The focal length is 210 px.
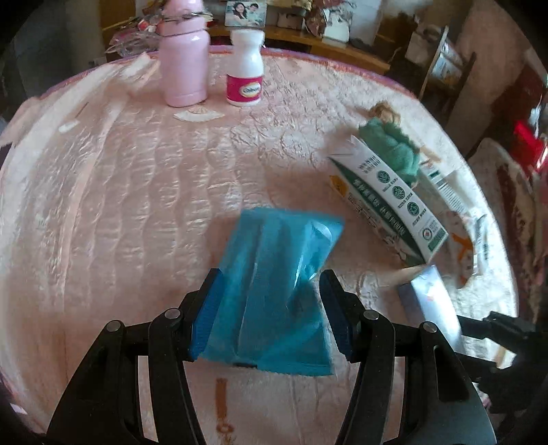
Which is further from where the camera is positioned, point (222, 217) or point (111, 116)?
point (111, 116)

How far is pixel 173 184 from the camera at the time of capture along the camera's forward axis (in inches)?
6.96

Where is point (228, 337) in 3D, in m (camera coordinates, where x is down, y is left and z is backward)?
(0.056, 0.021, -0.092)

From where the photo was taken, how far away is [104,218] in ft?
0.488

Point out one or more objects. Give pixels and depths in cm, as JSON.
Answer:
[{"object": "green-and-white carton", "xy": [387, 202], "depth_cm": 14.9}, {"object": "pink bottle", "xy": [185, 65], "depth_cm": 18.9}, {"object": "blue plastic wrapper", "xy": [274, 291], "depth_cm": 10.1}, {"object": "white pill bottle", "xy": [245, 71], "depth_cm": 20.9}, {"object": "table", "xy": [136, 191], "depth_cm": 16.7}]

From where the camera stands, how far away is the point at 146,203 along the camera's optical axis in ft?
0.536

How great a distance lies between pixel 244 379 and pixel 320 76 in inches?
19.92

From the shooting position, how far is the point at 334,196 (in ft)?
0.639

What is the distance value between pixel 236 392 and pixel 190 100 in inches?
12.59

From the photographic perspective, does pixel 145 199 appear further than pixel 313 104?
No

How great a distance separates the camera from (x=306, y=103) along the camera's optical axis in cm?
28.2

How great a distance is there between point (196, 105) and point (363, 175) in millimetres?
232

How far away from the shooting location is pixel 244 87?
0.227 m

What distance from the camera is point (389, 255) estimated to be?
0.563 feet

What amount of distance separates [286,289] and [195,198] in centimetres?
11.6

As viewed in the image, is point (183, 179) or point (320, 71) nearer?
point (183, 179)

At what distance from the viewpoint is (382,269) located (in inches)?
6.45

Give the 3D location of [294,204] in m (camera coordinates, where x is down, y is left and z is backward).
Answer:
(-0.017, -0.020, -0.183)
